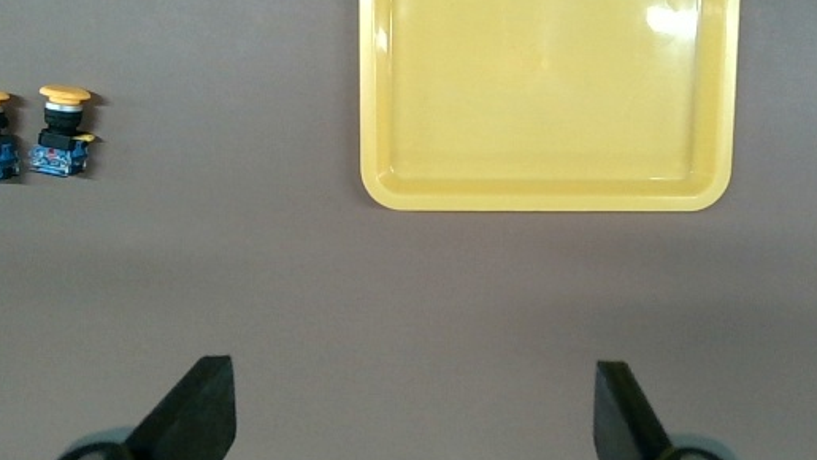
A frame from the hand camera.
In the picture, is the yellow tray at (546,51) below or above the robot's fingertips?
Above.
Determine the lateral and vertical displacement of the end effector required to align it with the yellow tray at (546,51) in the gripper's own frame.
0.094m right, then 0.103m up.
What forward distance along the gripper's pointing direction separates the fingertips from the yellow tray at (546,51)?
About 0.419m.
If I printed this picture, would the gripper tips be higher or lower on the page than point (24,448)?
Higher.
